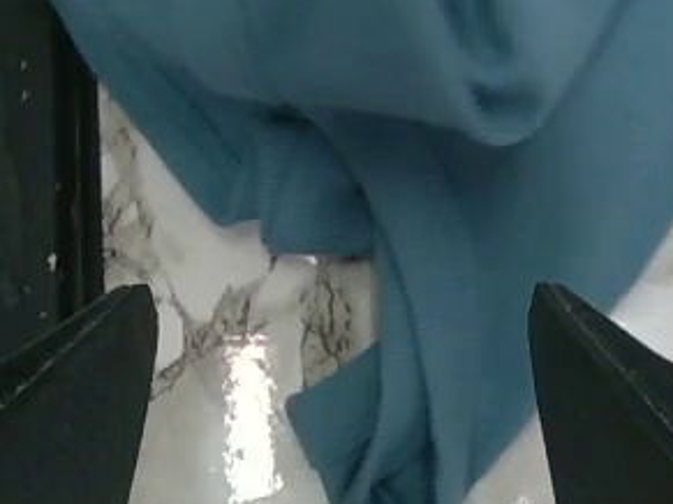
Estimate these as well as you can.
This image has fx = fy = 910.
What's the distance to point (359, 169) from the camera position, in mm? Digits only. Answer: 219
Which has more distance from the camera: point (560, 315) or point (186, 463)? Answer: point (186, 463)
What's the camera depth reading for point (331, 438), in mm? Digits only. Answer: 233
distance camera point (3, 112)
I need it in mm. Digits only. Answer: 262
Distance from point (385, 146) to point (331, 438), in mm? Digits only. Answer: 75
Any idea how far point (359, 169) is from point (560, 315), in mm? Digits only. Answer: 99
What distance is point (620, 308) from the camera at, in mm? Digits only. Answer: 240
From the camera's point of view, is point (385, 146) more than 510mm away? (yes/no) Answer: No.
